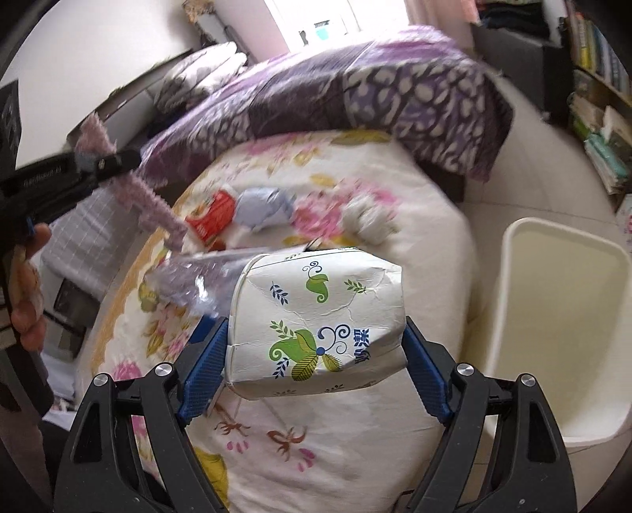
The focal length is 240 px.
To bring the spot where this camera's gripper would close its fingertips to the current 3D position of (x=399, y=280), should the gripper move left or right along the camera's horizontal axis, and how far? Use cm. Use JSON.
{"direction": "right", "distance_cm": 3.5}

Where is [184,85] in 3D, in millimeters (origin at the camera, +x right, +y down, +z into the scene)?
(-905, -1186, 1177)

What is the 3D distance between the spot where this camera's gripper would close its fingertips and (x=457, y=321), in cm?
13.3

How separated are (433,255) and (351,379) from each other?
17.2 centimetres

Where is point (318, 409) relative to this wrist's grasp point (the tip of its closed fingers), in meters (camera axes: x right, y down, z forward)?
(0.001, 0.093, 0.050)

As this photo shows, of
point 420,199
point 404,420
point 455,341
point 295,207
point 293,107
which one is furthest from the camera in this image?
point 293,107

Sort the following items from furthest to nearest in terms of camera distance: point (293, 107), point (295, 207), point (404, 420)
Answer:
point (293, 107), point (295, 207), point (404, 420)

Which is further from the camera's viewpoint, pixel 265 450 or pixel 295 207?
pixel 295 207

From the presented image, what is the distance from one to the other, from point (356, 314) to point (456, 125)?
0.409 m

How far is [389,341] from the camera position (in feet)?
0.301

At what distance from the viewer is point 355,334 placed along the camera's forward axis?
93 mm

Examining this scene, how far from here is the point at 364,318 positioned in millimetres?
96

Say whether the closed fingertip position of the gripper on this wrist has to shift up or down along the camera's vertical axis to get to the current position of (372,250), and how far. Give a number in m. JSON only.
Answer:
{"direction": "up", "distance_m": 0.045}

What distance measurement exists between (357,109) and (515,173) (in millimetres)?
537

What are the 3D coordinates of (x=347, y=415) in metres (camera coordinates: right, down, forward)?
(0.026, 0.129, 0.169)

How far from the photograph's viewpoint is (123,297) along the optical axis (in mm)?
403

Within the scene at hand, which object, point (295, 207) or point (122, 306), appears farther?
point (122, 306)

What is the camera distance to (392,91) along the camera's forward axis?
14.33 inches

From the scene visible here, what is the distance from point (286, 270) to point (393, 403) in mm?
141

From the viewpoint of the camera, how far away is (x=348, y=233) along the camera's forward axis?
0.274m

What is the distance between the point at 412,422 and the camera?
148mm

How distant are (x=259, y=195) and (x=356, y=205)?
0.430 ft

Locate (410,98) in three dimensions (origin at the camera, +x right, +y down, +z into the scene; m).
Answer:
(0.174, -0.295, 0.354)

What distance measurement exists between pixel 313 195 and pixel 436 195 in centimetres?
16.7

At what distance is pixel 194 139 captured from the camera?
0.645m

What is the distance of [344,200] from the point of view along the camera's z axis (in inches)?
12.08

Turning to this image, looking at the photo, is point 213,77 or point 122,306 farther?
point 213,77
